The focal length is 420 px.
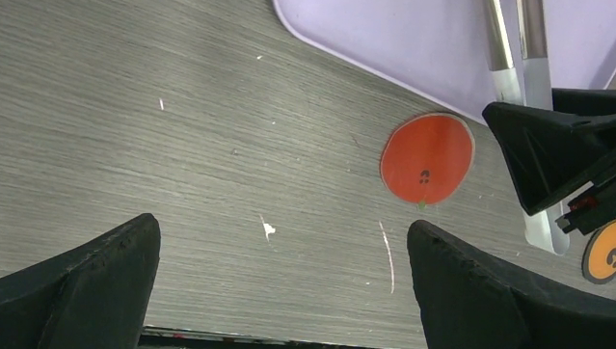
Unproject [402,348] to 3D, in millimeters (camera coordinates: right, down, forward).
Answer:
(94, 175, 420)

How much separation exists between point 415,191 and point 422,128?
2.14 inches

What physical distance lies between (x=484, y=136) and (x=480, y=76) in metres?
0.053

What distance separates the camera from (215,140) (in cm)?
28.0

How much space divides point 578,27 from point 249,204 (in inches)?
11.98

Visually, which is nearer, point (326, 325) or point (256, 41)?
point (256, 41)

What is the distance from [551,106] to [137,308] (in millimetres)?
281

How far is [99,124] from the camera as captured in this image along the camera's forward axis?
0.251 m

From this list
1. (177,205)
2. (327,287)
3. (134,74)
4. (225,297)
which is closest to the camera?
(134,74)

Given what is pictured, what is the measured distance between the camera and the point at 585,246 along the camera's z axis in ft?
1.521

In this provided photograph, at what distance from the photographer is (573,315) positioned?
6.5 cm

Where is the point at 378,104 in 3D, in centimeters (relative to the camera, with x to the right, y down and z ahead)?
(5.2, -5.2, 31.4)

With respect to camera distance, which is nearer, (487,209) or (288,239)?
(288,239)

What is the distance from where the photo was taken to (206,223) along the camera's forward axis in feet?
0.980

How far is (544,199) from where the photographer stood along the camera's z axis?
258 mm

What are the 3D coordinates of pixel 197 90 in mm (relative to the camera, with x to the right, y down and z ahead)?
(-71, -54, 264)

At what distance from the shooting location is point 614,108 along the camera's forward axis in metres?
0.256

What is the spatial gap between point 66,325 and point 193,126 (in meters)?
0.199

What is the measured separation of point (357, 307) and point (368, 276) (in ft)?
0.108

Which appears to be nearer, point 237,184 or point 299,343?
point 237,184

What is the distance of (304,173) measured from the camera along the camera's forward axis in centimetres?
31.2

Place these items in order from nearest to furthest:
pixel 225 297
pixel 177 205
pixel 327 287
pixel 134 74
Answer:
pixel 134 74 < pixel 177 205 < pixel 225 297 < pixel 327 287

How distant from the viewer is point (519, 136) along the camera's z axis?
27.2 centimetres
